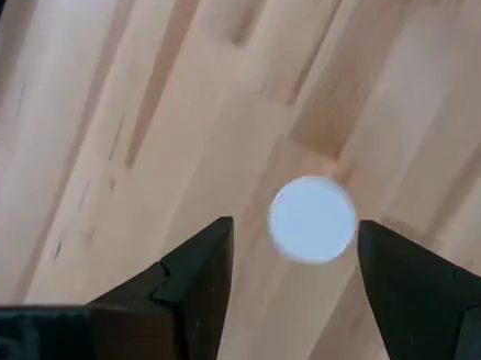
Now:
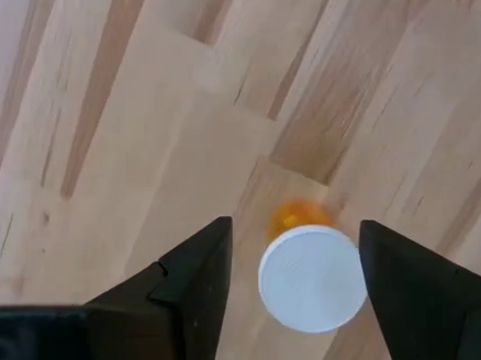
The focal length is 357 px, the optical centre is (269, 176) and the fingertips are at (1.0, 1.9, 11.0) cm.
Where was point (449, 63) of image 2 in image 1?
[438, 60]
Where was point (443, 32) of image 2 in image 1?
[431, 35]
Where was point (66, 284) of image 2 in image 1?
[123, 240]
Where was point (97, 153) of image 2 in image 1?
[153, 134]
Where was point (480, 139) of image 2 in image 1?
[468, 124]
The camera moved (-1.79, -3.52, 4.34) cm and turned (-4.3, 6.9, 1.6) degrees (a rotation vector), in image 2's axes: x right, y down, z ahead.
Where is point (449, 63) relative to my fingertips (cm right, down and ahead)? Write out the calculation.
Match in image 1: (438, 60)
Lens distortion: small
With the camera's turn undone = (438, 60) rotated by (4.3, -6.9, -1.6) degrees = (388, 32)
Shift in x = 388 - 449 = -61 px
Pixels from centre = 388 - 269 = 119 px
Depth = (focal length * move right - pixels from centre * move ahead) / shift = (357 * (-1.79) - 119 * 4.34) / (-61) = (-639.03 - 516.46) / (-61) = -1155.49 / (-61) = 18.9 cm
Right of the camera = (x - centre x) * depth / focal length = (449 - 269) * 18.9 / 357 = 9.5 cm
Down from the camera = (y - centre y) * depth / focal length = (63 - 176) * 18.9 / 357 = -6.0 cm
From the fingertips = (right, down, depth) - fingertips = (9.5, -6.0, 18.9) - (1.0, 1.9, 11.0) = (8.5, -7.9, 7.9) cm
Would closing now pinch that exact spot? no
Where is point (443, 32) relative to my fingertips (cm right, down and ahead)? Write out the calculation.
Match in image 1: (431, 35)
Lens distortion: small
With the camera's turn undone = (431, 35) rotated by (4.3, -6.9, -1.6) degrees = (382, 6)
Shift in x = 382 - 443 = -61 px
Pixels from centre = 382 - 269 = 113 px
Depth = (focal length * move right - pixels from centre * move ahead) / shift = (357 * (-1.79) - 113 * 4.34) / (-61) = (-639.03 - 490.42) / (-61) = -1129.45 / (-61) = 18.5 cm
Right of the camera = (x - centre x) * depth / focal length = (443 - 269) * 18.5 / 357 = 9.0 cm
Down from the camera = (y - centre y) * depth / focal length = (32 - 176) * 18.5 / 357 = -7.5 cm
From the fingertips = (right, down, depth) - fingertips = (9.0, -7.5, 18.5) - (1.0, 1.9, 11.0) = (8.0, -9.4, 7.5) cm
Would closing now pinch that exact spot? no
